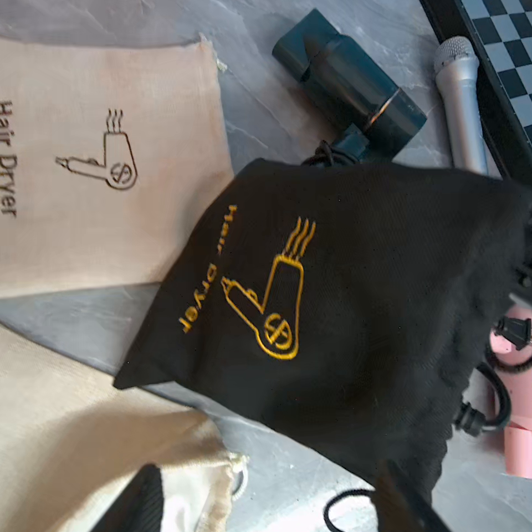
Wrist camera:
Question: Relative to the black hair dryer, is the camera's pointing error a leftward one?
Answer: Yes.

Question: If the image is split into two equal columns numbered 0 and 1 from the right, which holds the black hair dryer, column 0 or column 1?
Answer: Column 0.

